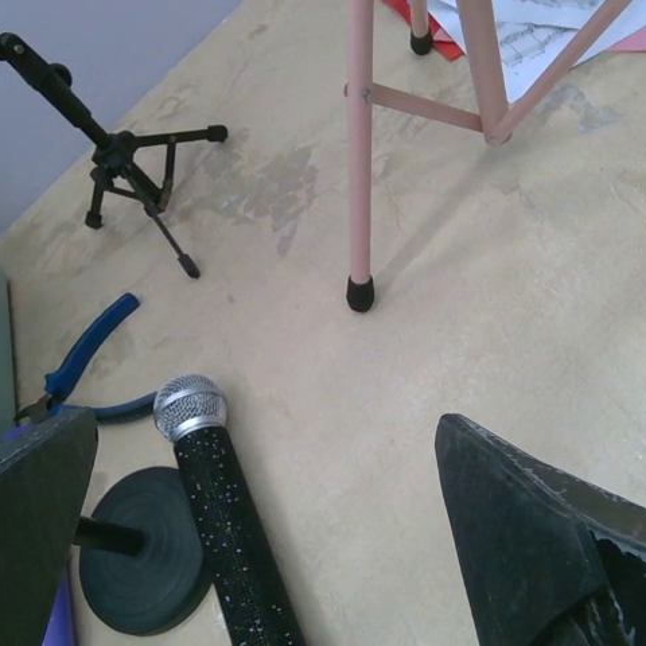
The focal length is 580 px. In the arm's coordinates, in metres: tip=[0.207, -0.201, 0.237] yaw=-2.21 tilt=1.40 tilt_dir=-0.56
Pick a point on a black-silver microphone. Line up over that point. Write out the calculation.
Black-silver microphone: at (189, 409)
Where the gripper would land: (452, 560)
Offset right in the image ≈ -0.151 m
Offset up in the image ≈ 0.098 m
Image right, in the arm's axes = (cos(yaw), sin(yaw)) = (cos(-2.21), sin(-2.21)) = (-0.597, -0.803)
Image up, in the arm's axes = (-sin(yaw), cos(yaw)) = (0.803, -0.597)
Move = offset right × image right + offset up × image up = -0.151 × (-0.597, -0.803) + 0.098 × (0.803, -0.597) = (0.169, 0.063) m
New position = tip + move = (0.207, -0.201) + (0.169, 0.063) = (0.376, -0.138) m
Distance to move = √(0.169² + 0.063²) = 0.180 m
Already lined up (within 0.02 m)? 0.180 ≥ 0.02, so no
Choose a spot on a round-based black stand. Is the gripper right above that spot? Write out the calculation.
Round-based black stand: at (146, 588)
Where the gripper would land: (452, 560)
Offset right in the image ≈ -0.193 m
Offset up in the image ≈ -0.007 m
Image right, in the arm's axes = (cos(yaw), sin(yaw)) = (cos(-2.21), sin(-2.21)) = (-0.597, -0.803)
Image up, in the arm's axes = (-sin(yaw), cos(yaw)) = (0.803, -0.597)
Move = offset right × image right + offset up × image up = -0.193 × (-0.597, -0.803) + (-0.007) × (0.803, -0.597) = (0.110, 0.159) m
New position = tip + move = (0.207, -0.201) + (0.110, 0.159) = (0.317, -0.042) m
Distance to move = √(0.110² + 0.159²) = 0.193 m
Lined up (within 0.02 m)? 0.193 ≥ 0.02, so no
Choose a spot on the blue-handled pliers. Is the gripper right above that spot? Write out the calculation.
Blue-handled pliers: at (62, 380)
Where the gripper would land: (452, 560)
Offset right in the image ≈ -0.304 m
Offset up in the image ≈ 0.161 m
Image right, in the arm's axes = (cos(yaw), sin(yaw)) = (cos(-2.21), sin(-2.21)) = (-0.597, -0.803)
Image up, in the arm's axes = (-sin(yaw), cos(yaw)) = (0.803, -0.597)
Move = offset right × image right + offset up × image up = -0.304 × (-0.597, -0.803) + 0.161 × (0.803, -0.597) = (0.311, 0.148) m
New position = tip + move = (0.207, -0.201) + (0.311, 0.148) = (0.518, -0.053) m
Distance to move = √(0.311² + 0.148²) = 0.344 m
Lined up (within 0.02 m)? 0.344 ≥ 0.02, so no
